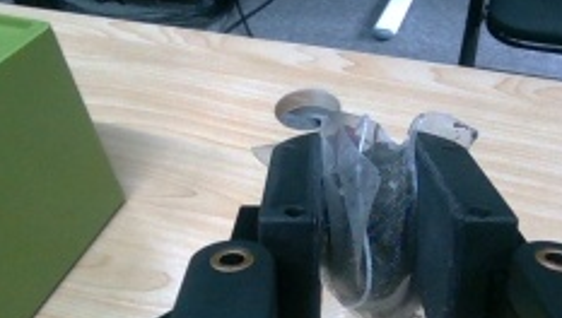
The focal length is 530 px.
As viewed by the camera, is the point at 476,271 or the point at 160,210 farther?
the point at 160,210

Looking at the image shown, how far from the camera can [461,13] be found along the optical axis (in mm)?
1626

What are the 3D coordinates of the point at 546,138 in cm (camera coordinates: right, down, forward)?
(18.3, -1.4, 35.0)

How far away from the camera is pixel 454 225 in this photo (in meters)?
0.075

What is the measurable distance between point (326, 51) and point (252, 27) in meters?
1.276

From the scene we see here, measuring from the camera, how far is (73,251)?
306 mm

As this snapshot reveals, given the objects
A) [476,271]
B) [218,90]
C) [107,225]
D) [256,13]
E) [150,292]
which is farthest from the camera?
[256,13]

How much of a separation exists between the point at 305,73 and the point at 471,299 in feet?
1.199

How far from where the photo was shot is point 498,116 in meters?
0.371

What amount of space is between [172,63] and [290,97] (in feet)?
0.384

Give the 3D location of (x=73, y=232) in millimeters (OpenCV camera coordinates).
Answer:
(-117, 42, 302)

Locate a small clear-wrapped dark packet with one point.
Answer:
(379, 210)

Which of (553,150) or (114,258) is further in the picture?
(553,150)

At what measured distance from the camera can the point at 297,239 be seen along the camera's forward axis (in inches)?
3.01

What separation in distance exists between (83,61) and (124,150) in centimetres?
13.7

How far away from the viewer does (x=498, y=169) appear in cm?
33.3

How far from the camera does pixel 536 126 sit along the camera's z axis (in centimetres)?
36.1

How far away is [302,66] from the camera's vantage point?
43.9cm
